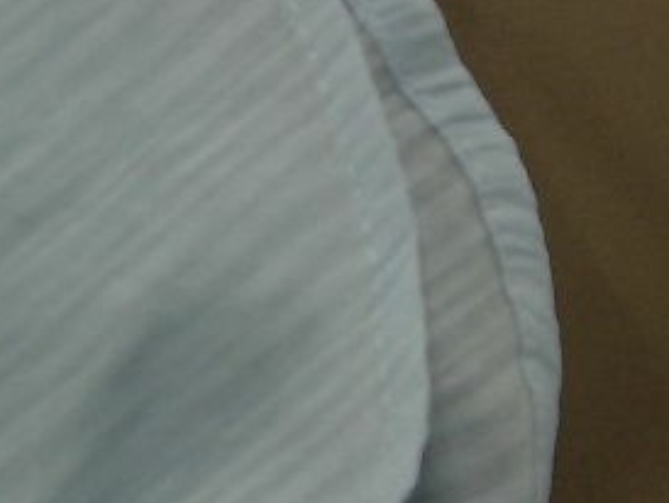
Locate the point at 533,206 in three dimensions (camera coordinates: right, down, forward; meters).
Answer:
(0.027, -0.006, 0.160)

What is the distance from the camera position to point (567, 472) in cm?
16.0

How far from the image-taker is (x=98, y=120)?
0.152 m

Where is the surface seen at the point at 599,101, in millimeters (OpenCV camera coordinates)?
(37, -21, 163)

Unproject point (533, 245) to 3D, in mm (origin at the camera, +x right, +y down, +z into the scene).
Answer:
(27, -1, 159)

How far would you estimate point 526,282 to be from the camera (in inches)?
6.23

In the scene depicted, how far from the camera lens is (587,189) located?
0.532 feet

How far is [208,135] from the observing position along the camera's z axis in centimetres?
15.5

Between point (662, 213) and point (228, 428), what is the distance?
6.7cm

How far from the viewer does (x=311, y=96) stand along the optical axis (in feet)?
0.518

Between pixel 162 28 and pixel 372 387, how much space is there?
57mm

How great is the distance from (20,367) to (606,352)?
0.080 metres

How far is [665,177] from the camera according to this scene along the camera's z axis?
16.4cm

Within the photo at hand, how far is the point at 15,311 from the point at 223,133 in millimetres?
37

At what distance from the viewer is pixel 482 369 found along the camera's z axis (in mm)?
155

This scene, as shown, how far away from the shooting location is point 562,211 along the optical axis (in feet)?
0.530

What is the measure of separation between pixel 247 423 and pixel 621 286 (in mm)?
55
